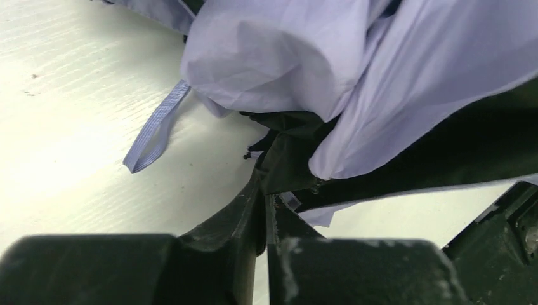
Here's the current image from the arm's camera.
the strap located at (x=137, y=161) forward distance from tips along the tool axis:
0.033 m
lateral move to align with the strap located at (x=137, y=161):
left: 0.088 m
